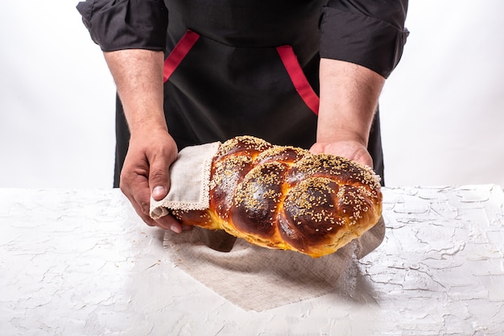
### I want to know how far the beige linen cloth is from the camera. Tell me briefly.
The depth is 1.44 metres.

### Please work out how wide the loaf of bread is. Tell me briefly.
Approximately 0.15 metres.

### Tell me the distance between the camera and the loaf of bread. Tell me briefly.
Approximately 1.36 metres.

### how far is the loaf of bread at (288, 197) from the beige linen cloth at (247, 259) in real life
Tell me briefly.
They're about 0.13 metres apart.

